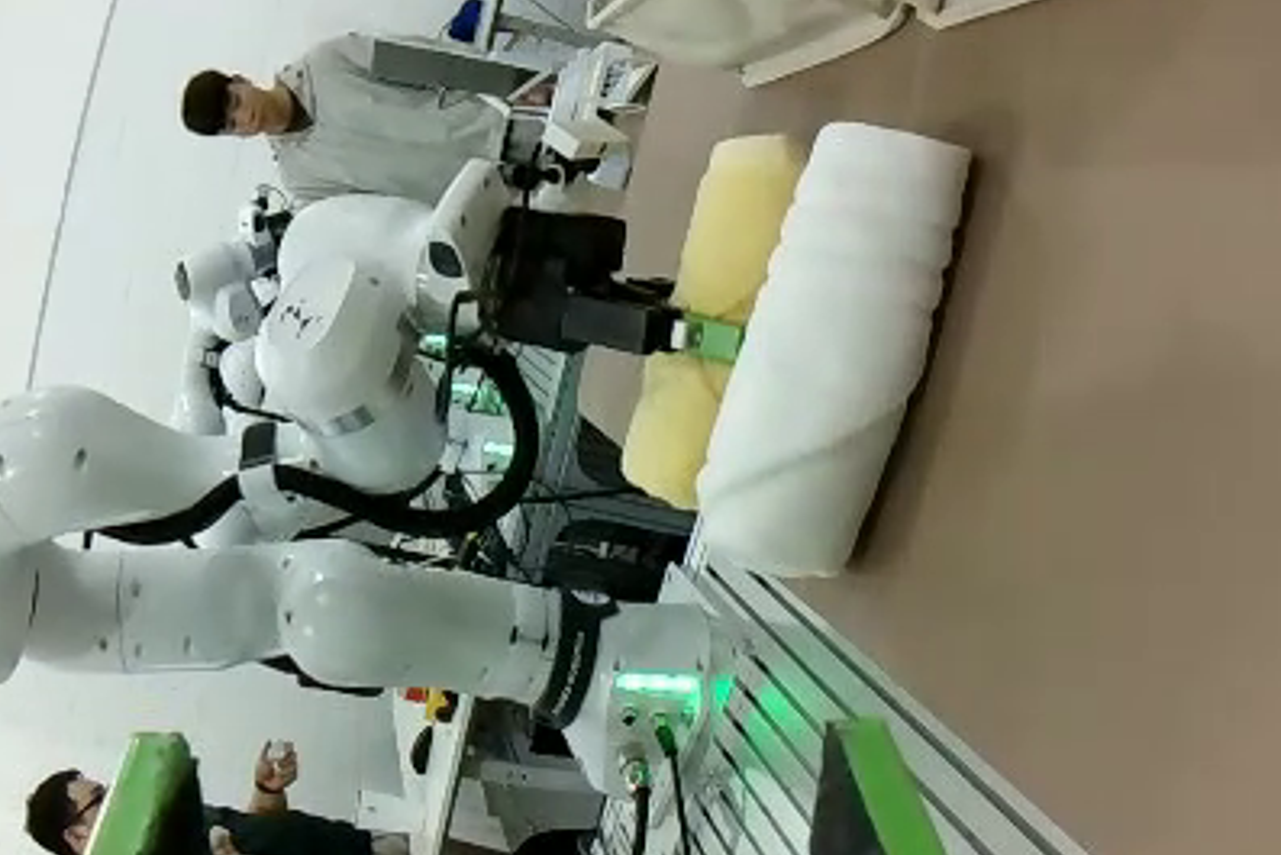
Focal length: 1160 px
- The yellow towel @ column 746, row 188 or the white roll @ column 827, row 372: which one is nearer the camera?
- the white roll
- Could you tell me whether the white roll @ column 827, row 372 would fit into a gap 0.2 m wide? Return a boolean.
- true
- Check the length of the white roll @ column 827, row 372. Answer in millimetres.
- 213 mm
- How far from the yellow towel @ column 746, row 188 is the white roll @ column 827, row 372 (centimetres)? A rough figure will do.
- 19 cm
